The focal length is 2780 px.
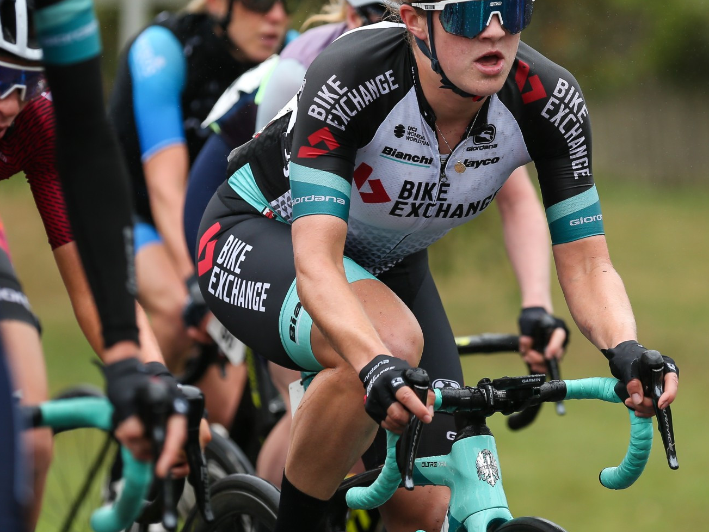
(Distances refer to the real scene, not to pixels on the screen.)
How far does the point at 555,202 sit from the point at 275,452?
2759mm

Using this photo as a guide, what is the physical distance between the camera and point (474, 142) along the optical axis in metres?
7.74

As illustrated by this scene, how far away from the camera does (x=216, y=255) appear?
8.51 meters

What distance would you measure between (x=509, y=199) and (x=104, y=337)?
182 inches

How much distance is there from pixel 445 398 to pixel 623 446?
17.9 meters

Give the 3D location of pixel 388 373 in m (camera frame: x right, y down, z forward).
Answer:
(0.08, 0.25, 6.39)

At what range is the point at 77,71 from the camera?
6021 millimetres

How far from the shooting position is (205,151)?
1107 centimetres

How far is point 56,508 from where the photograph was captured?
14747 millimetres

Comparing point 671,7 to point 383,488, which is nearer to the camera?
point 383,488

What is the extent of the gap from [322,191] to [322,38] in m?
3.07

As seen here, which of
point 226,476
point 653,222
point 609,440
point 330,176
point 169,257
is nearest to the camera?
point 330,176

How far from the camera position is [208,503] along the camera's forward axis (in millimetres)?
6262

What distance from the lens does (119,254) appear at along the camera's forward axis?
230 inches

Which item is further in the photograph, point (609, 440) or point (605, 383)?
point (609, 440)

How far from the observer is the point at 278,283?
787 cm

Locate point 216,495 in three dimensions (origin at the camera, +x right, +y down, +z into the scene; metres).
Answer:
(-0.45, 0.76, 9.16)

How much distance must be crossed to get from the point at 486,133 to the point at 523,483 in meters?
14.7

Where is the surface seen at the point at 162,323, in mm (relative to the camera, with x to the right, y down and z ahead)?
(-847, 255, 12288)

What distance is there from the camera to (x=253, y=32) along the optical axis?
1258 centimetres

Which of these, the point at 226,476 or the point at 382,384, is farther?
the point at 226,476

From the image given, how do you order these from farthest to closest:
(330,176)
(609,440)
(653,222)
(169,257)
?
1. (653,222)
2. (609,440)
3. (169,257)
4. (330,176)

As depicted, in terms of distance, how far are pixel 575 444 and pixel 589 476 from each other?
8.67 ft
